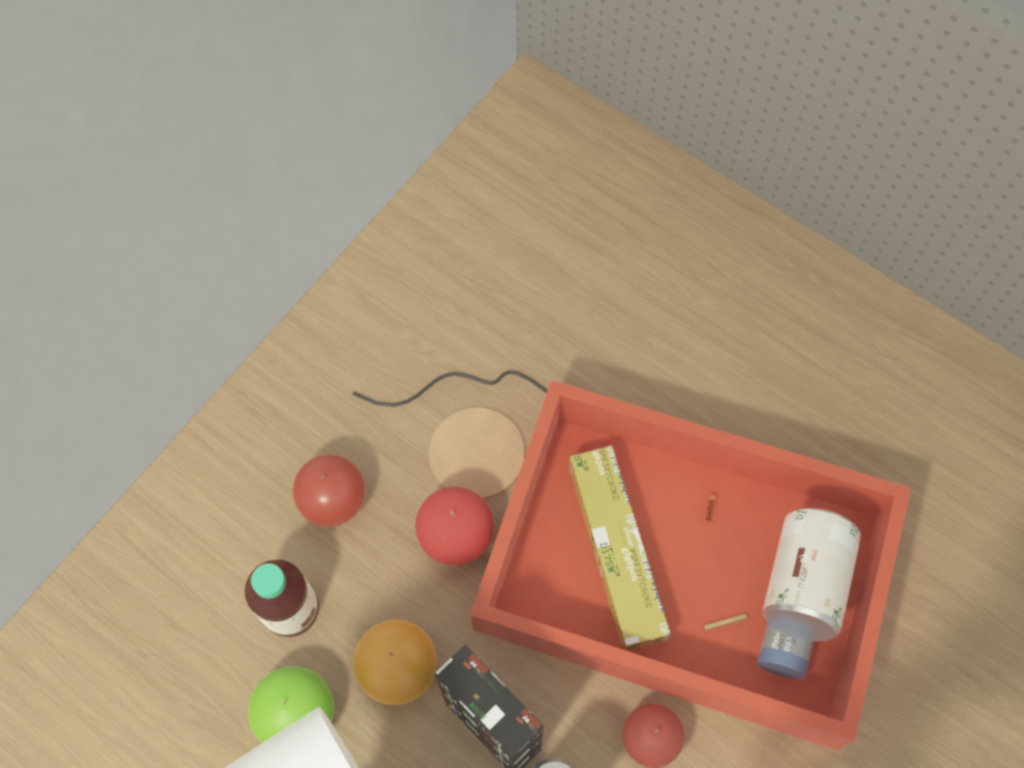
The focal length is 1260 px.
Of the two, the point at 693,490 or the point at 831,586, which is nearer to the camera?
the point at 831,586

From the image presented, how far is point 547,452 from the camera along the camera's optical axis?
1.368m

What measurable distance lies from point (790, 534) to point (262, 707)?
0.532 m

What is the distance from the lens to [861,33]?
3.833 feet

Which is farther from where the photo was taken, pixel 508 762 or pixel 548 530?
pixel 548 530

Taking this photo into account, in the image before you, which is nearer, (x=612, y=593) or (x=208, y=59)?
(x=612, y=593)

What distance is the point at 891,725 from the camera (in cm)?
125.9

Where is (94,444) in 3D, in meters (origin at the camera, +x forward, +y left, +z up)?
(2.344, 0.774, -0.112)

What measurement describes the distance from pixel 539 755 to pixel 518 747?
0.599ft

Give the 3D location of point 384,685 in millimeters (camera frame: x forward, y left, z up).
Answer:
(1213, 122, -289)

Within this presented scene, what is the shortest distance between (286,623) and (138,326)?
4.397 feet

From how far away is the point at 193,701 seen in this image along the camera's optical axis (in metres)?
1.274

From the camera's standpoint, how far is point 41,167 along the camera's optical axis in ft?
8.444

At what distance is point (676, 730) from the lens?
3.972ft

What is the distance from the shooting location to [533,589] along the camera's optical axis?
1311 millimetres

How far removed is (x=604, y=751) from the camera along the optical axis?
1.252m

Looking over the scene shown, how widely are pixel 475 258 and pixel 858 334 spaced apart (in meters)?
0.443
